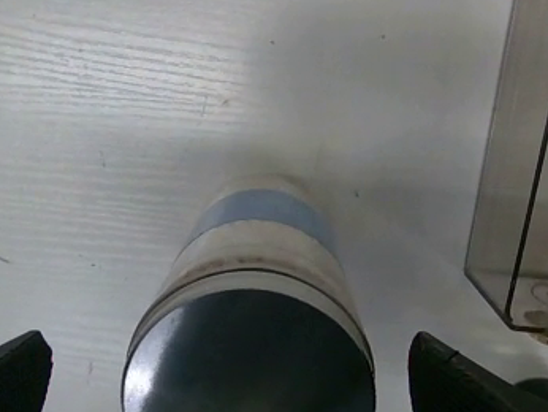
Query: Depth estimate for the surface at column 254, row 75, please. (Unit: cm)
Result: 26.5 cm
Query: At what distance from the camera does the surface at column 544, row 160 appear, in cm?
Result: 26.1 cm
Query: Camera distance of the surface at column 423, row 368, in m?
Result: 0.131 m
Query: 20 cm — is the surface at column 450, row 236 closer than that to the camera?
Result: No
